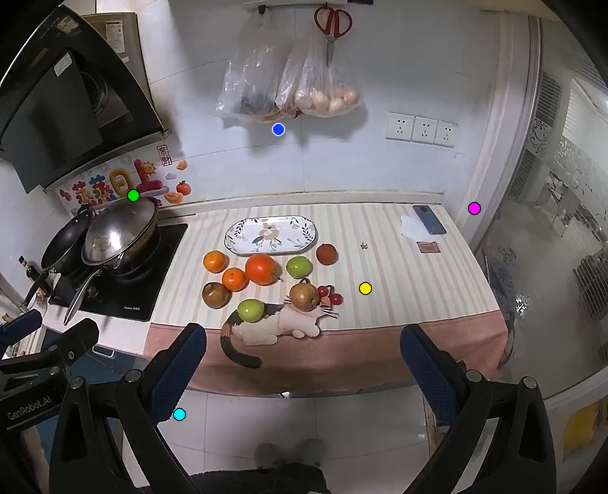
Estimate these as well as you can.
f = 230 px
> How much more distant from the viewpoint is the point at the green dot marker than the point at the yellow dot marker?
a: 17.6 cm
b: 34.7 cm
a
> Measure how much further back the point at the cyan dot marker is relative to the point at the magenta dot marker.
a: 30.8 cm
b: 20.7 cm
a
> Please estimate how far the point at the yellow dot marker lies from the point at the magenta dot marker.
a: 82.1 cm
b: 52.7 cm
b
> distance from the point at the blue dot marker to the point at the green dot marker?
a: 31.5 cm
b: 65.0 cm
b
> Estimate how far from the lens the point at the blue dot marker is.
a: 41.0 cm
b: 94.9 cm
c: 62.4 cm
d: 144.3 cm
c
